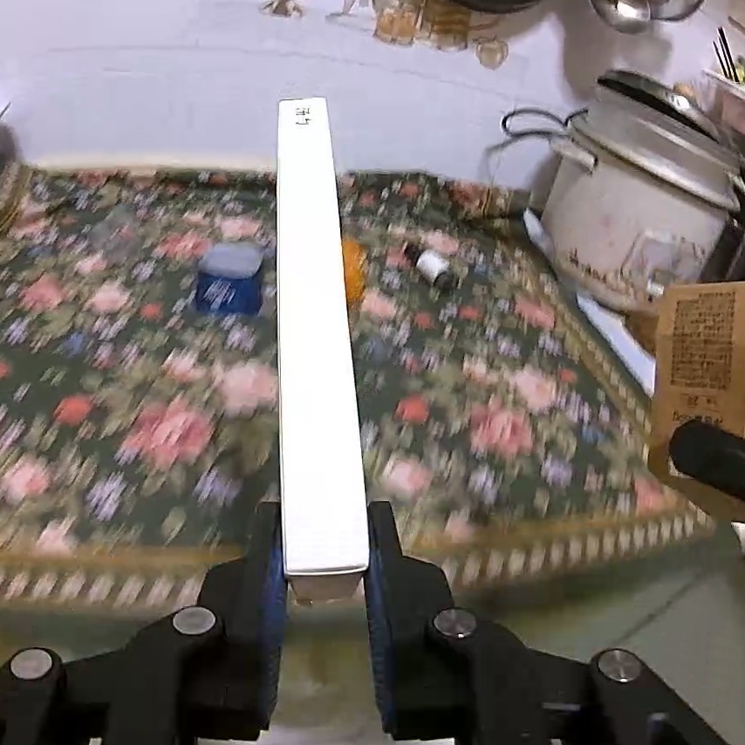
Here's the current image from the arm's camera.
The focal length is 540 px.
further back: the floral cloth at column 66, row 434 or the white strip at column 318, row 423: floral cloth
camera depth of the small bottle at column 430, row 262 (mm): 575
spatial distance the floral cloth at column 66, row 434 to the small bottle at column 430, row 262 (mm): 413
